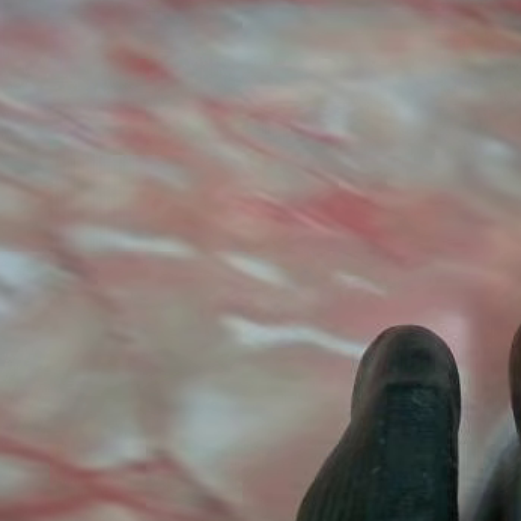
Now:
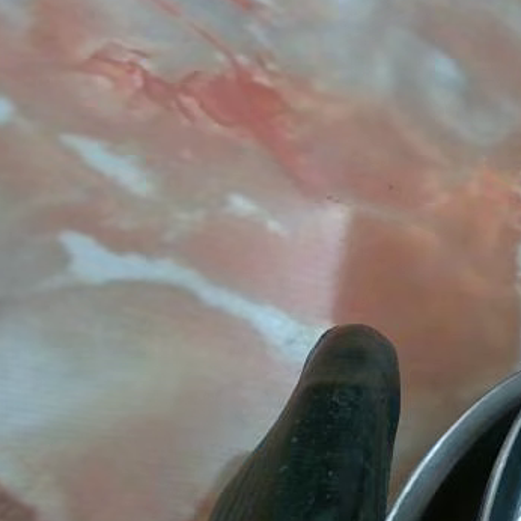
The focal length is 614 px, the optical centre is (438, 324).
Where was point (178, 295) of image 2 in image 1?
[310, 349]
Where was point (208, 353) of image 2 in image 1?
[337, 386]
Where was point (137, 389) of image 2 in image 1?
[290, 416]
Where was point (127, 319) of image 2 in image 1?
[277, 370]
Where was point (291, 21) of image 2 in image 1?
[368, 145]
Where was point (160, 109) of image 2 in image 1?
[281, 226]
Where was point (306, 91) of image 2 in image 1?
[386, 191]
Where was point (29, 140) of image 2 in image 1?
[199, 264]
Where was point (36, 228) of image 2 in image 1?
[210, 318]
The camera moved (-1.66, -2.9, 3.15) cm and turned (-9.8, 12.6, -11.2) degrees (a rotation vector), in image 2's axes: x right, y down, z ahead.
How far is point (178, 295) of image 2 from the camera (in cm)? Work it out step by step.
In image 1: (310, 349)
Lens distortion: small
Without the rotation = (310, 349) rotated by (9.8, -12.6, 11.2) degrees = (166, 200)
Parallax in y = 200 - 295 = -95 px
Pixels from centre = 200 - 324 = -124 px
Depth = (focal length · move down - pixels from centre · move ahead) / parallax = (614 · (-2.9) - (-124) · 3.15) / (-95) = (-1780.6 - (-390.6)) / (-95) = -1390 / (-95) = 14.6 cm
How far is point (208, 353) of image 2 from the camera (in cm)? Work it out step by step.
In image 1: (337, 386)
Lens distortion: small
Without the rotation = (337, 386) rotated by (9.8, -12.6, 11.2) degrees = (191, 246)
Parallax in y = 246 - 353 = -107 px
Pixels from centre = 246 - 324 = -78 px
Depth = (focal length · move down - pixels from centre · move ahead) / parallax = (614 · (-2.9) - (-78) · 3.15) / (-107) = (-1780.6 - (-245.7)) / (-107) = -1534.9 / (-107) = 14.3 cm
